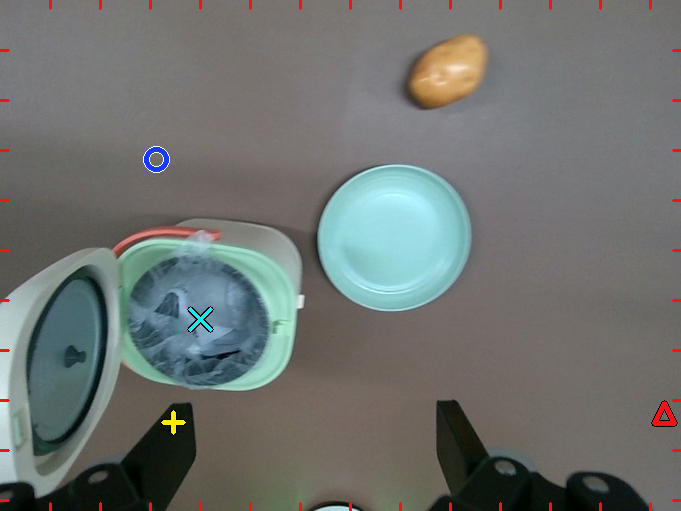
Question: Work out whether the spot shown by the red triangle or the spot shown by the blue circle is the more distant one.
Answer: The spot shown by the red triangle sits farther back.

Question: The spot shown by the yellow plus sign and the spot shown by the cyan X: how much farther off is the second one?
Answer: It's 30.3cm deeper.

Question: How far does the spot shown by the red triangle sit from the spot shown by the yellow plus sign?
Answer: Looks like 80.2cm.

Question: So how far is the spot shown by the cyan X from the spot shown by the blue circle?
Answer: Around 23.9cm, point to point.

